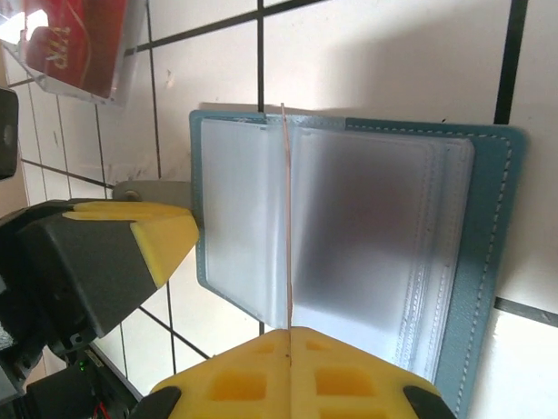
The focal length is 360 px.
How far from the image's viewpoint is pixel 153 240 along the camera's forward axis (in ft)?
0.569

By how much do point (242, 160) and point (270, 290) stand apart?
62 mm

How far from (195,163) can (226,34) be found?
0.219 ft

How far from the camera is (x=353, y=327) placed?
138 mm

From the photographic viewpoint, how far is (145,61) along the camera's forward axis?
231 mm

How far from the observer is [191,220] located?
196 mm

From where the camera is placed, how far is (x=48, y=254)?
6.25 inches

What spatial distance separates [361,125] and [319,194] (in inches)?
1.17

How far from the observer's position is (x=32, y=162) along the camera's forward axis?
0.475m

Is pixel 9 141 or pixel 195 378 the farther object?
pixel 9 141

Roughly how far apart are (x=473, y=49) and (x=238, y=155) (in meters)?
0.102

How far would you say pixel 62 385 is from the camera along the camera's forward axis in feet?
1.250

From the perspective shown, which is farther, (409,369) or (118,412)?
(118,412)

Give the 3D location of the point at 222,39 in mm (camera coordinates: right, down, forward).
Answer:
(-28, -84, 177)

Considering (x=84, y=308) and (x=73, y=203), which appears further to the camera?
(x=73, y=203)

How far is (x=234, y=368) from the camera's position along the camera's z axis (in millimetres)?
70

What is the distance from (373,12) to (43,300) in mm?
183

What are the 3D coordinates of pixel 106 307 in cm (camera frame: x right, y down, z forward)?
(-8.2, 4.7, 16.9)

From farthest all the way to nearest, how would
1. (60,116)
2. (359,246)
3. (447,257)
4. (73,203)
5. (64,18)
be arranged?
(60,116) → (64,18) → (73,203) → (359,246) → (447,257)

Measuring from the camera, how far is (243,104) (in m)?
0.174

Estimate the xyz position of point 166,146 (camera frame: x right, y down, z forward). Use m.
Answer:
(-0.072, -0.040, 0.231)

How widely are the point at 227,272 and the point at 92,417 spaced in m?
0.341

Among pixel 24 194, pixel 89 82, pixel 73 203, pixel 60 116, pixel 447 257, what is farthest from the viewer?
pixel 24 194
